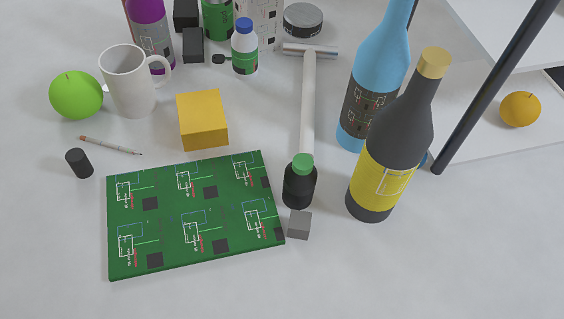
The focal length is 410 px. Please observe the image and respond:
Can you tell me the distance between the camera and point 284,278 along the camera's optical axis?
582mm

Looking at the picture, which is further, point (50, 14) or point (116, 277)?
point (50, 14)

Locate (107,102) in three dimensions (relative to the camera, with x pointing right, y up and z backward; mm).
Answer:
(-315, 103, -748)

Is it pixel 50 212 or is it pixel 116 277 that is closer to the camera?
pixel 116 277

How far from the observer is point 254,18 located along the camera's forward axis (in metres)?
0.758

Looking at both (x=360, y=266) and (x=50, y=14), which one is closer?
(x=360, y=266)

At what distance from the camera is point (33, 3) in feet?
2.936

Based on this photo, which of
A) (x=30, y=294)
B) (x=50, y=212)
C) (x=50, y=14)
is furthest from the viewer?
(x=50, y=14)

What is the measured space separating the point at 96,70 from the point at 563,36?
77.3cm

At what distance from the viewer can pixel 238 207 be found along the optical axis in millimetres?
629

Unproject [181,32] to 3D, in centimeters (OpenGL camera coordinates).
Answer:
(-21.0, 26.6, -86.7)

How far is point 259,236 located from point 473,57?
0.610 metres

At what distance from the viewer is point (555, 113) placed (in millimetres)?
780

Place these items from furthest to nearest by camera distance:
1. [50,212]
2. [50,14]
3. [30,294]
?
[50,14]
[50,212]
[30,294]

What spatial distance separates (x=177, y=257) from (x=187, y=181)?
0.126 m

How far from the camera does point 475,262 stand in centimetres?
61.2

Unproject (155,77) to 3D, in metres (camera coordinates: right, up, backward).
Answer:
(-0.242, 0.157, -0.790)

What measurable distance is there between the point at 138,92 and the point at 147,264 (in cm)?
28.4

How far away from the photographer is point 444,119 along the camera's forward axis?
2.484ft

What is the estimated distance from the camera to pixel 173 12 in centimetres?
84.4

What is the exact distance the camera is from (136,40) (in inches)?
29.03

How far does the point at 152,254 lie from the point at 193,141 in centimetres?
19.2

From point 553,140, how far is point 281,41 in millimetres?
538
